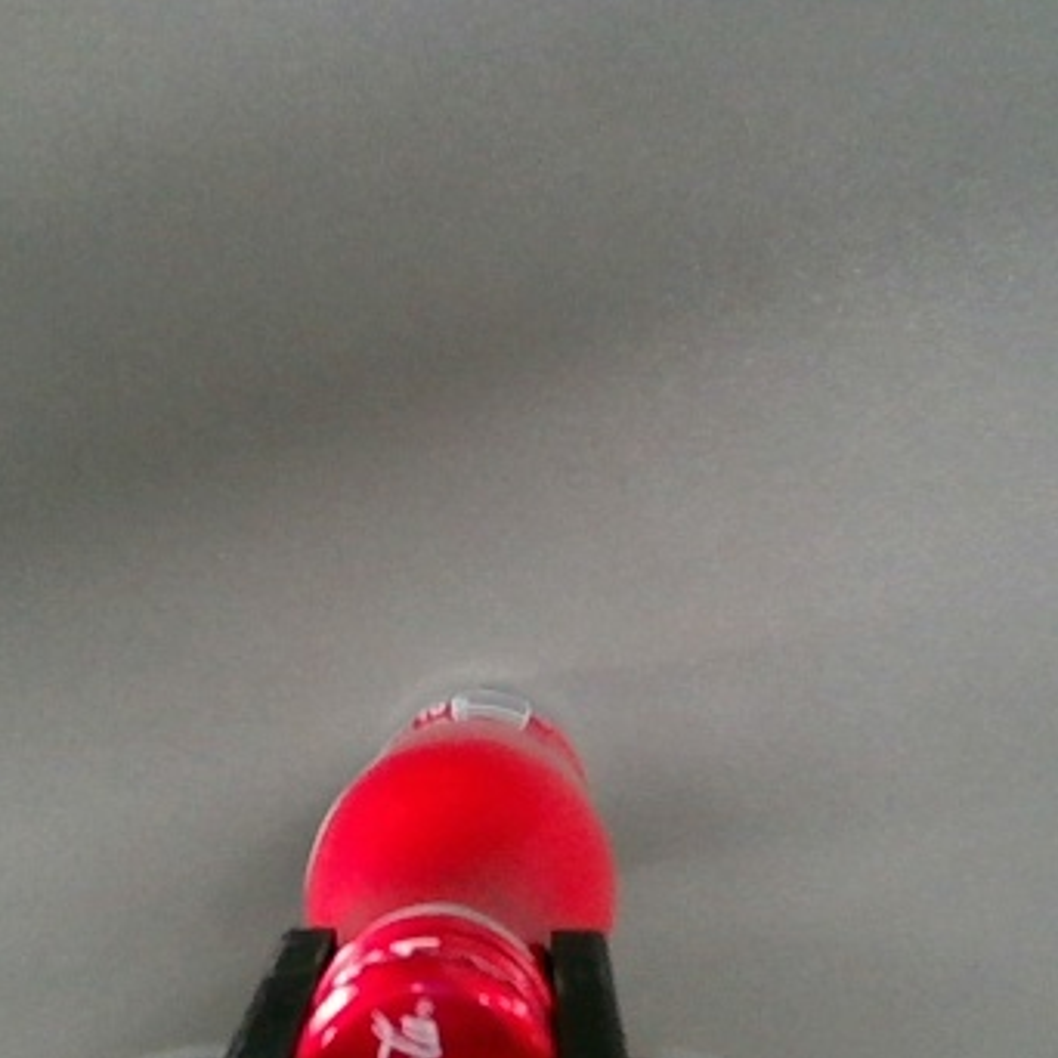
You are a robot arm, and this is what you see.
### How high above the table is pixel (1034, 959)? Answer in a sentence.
Relative to the table, the height of pixel (1034, 959) is 0 mm.

